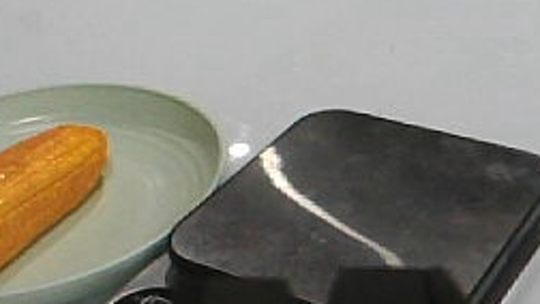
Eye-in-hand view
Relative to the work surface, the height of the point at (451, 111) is 0.0 centimetres.
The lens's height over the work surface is 29.9 centimetres.
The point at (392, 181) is 3.9 centimetres above the work surface.
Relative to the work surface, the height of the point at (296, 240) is 3.8 centimetres.
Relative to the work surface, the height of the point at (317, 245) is 3.8 centimetres.
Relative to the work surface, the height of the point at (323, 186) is 3.9 centimetres.
